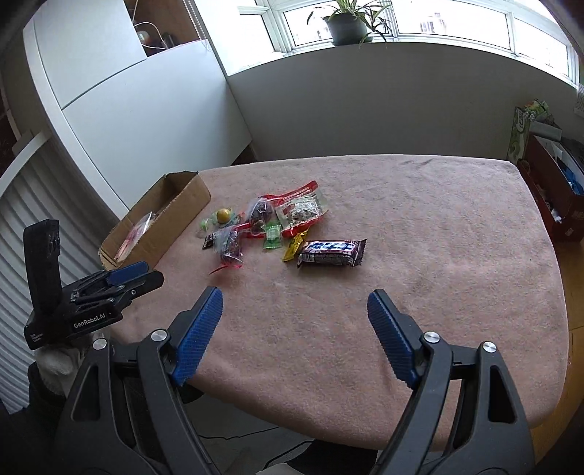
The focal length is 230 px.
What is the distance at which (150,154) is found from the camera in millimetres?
515

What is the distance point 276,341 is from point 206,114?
77.2 centimetres

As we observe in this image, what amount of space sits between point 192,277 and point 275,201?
6.88 inches

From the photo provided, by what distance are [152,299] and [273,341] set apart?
0.226m

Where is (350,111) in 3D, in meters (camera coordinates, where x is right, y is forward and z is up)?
(0.210, 0.718, 0.430)

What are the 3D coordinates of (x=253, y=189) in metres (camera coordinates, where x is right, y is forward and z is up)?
(-0.075, 0.416, 0.077)

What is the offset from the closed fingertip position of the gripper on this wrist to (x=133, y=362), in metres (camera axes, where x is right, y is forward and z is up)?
(-0.060, -0.073, -0.012)

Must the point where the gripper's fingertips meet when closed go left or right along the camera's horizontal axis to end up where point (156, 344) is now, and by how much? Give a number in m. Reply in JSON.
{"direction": "left", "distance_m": 0.052}

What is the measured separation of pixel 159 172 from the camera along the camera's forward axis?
553 millimetres

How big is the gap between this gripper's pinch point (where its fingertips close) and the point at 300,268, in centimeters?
13.8

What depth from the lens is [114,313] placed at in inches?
5.33

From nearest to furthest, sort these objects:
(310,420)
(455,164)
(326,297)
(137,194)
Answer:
(310,420)
(326,297)
(455,164)
(137,194)

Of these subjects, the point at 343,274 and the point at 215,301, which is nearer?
the point at 215,301

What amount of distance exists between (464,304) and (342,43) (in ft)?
2.584

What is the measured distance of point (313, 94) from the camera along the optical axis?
70.9 centimetres

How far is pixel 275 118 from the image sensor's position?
833 mm

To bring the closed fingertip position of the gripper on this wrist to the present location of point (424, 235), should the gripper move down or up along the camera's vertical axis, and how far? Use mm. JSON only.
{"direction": "up", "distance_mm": 30}

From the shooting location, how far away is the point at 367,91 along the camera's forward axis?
635 millimetres

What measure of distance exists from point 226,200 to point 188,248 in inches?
4.77

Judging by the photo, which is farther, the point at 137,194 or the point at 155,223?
the point at 137,194

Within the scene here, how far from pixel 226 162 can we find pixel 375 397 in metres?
0.851

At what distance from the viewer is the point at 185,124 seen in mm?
614

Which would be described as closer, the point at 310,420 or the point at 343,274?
the point at 310,420

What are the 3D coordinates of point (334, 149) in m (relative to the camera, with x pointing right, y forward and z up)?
(0.169, 0.863, 0.328)

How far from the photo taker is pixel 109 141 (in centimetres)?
38.8

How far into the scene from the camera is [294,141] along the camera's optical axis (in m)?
0.895

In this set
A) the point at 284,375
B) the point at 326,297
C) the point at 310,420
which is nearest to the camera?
the point at 310,420
